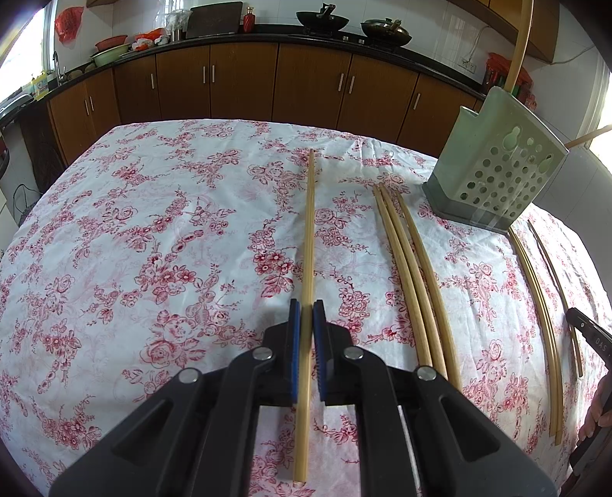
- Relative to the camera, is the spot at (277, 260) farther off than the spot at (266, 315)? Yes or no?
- yes
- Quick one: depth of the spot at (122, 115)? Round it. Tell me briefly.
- Close to 110 cm.
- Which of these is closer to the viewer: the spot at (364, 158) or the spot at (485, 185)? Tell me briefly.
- Closer: the spot at (485, 185)
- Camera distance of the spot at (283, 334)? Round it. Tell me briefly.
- Somewhere near 9 cm.
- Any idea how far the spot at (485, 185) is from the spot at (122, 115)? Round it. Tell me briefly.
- Just about 195 cm.
